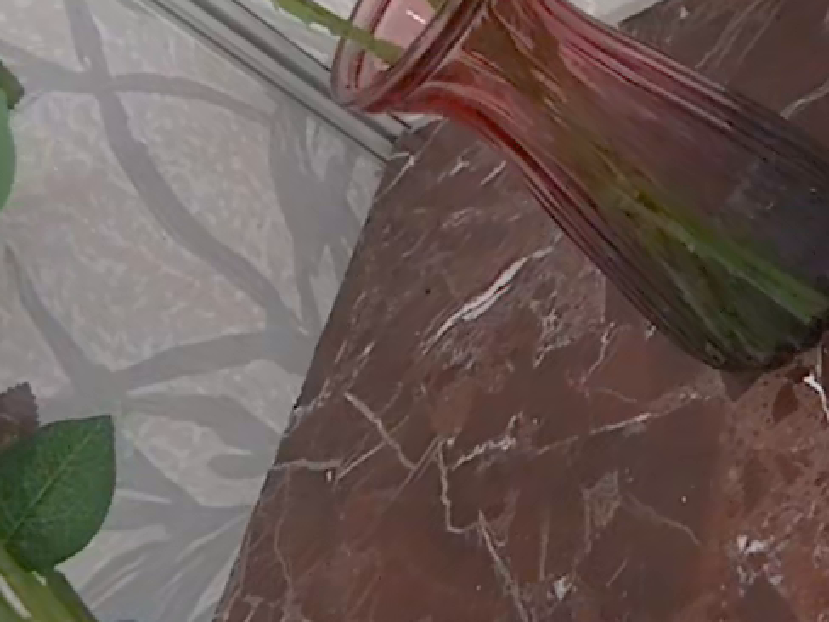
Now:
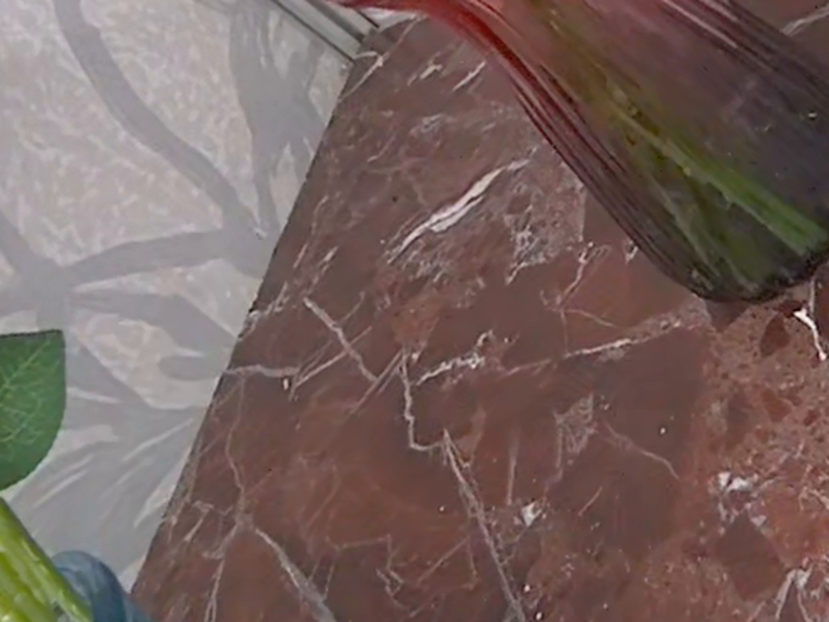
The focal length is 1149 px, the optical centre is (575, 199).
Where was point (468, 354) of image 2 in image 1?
[499, 436]
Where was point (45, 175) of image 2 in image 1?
[97, 286]
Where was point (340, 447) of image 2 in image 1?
[381, 534]
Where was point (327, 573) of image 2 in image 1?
out of view
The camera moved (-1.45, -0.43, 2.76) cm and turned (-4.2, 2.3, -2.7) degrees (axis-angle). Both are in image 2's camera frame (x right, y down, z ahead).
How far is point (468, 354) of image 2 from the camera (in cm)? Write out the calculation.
Same point in image 1: (499, 436)
Lens distortion: small, but non-square pixels can throw off triangulation
Depth ≈ 61.3 cm
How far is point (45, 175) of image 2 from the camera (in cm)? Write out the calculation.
Same point in image 1: (97, 286)
Lens distortion: small
With the camera's turn undone = (97, 286) rotated by (4.2, -2.3, 2.7) degrees = (41, 178)
Shift in x = 41 - 45 = -4 px, too small to triangulate
Depth ≈ 81.9 cm
